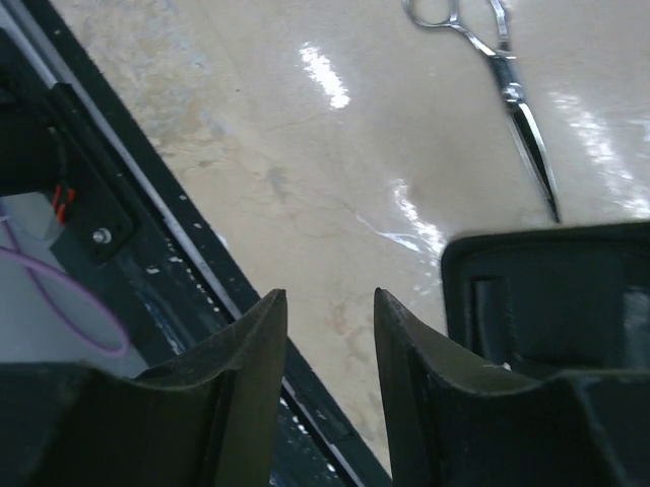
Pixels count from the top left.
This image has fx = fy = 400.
Operator: Of the case seen at (548, 294) and the black rail seen at (153, 213), which is a longer way from the camera?
Robot: the black rail
Operator: Of the spot at (428, 412) and the spot at (17, 333), which is a longer way from the camera?
Robot: the spot at (17, 333)
Operator: Of the spot at (390, 99) and the spot at (307, 308), which is a longer way from the camera?
Robot: the spot at (307, 308)
Operator: How far from the camera would you say the spot at (202, 142) is?
Robot: 0.284 metres
Operator: So how far away from us is the spot at (251, 137) in this picture?
Robot: 0.268 metres
Operator: If you stretched a string from the black rail seen at (153, 213) straight to the case seen at (548, 294), how long would it be?
Robot: 0.286 metres
